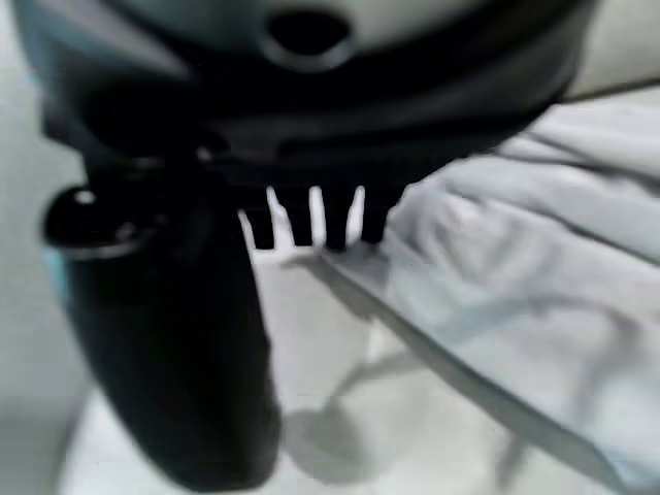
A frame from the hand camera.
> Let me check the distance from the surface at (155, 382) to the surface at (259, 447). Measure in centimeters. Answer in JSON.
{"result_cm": 4}
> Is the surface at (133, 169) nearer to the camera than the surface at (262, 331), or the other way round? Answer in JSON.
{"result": "surface at (133, 169)"}
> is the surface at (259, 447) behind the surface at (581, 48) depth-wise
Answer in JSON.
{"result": true}
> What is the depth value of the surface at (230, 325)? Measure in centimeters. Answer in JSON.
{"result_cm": 7}
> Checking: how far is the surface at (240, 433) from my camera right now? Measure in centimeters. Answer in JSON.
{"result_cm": 8}
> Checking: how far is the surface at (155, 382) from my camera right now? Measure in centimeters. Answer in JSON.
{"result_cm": 7}
